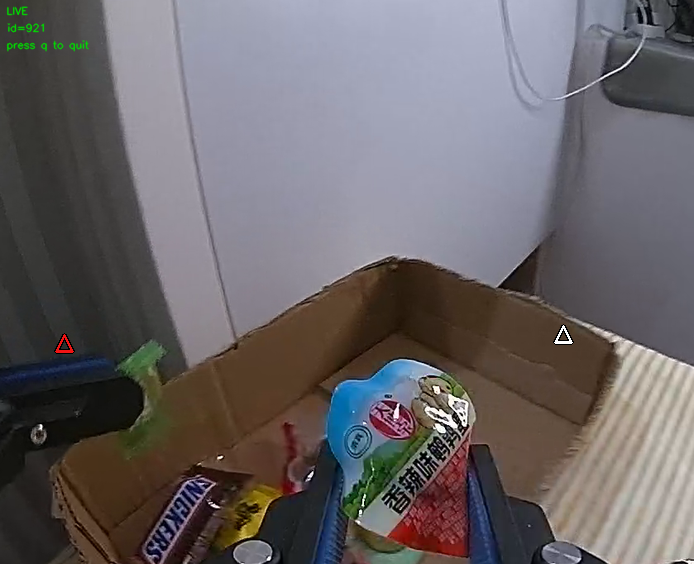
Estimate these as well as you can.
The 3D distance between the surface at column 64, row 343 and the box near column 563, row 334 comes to 353 mm.
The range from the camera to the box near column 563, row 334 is 269 mm.
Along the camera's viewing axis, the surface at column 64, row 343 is 353 mm out.
